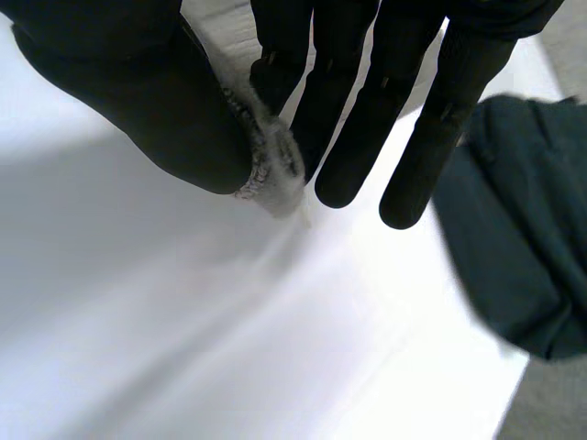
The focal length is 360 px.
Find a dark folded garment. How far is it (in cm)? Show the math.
Pixel: (524, 258)
Opposite edges: (509, 95), (509, 342)
Span in pixels = 342 - 95 = 247 px
Physical span ≈ 21.2 cm
Distance = focal length * physical span / span in pixels = 360 * 21.2 / 247 = 30.9 cm
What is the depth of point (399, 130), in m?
0.305
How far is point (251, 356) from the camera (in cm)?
19.8
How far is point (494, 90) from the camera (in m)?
0.424
